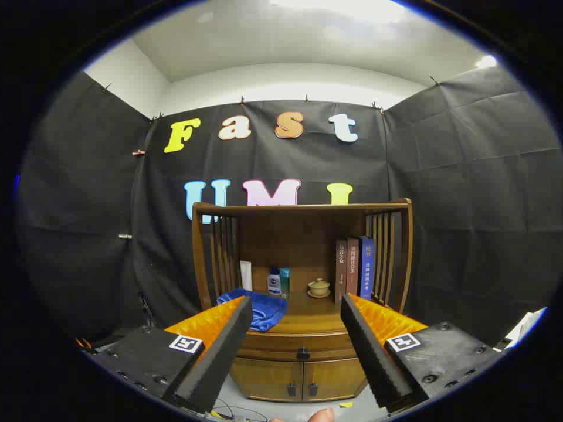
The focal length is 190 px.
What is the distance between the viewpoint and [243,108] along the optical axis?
1.307 meters

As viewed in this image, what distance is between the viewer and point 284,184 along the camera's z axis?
120.5 cm

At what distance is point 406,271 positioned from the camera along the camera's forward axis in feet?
1.270

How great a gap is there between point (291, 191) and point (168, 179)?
88.7cm

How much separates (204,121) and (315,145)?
0.904 metres

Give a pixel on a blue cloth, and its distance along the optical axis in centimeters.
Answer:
(263, 309), 49.2 centimeters

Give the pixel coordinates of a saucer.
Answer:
(319, 295)

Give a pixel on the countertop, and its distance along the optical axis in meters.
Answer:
(308, 319), 0.506 meters

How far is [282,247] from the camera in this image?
78.6 centimetres

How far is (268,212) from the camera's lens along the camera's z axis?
1.686ft

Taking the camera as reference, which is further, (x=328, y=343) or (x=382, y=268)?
(x=382, y=268)

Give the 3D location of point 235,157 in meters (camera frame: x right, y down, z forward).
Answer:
(-0.315, -0.411, 1.233)

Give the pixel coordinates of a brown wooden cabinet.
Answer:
(299, 363)

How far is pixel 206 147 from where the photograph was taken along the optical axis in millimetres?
1246

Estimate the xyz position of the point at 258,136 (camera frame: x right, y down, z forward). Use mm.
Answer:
(-166, -598, 1257)

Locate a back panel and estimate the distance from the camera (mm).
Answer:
(299,234), 782 mm

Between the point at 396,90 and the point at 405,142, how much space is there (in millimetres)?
979

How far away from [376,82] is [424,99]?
79.9cm

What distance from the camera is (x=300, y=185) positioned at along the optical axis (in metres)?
1.206

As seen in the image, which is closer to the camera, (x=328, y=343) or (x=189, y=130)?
(x=328, y=343)

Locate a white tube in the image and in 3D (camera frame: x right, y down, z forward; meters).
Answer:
[245,275], at (-0.148, 0.292, 0.722)

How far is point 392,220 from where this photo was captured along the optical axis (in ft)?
1.667

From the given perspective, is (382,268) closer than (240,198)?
Yes
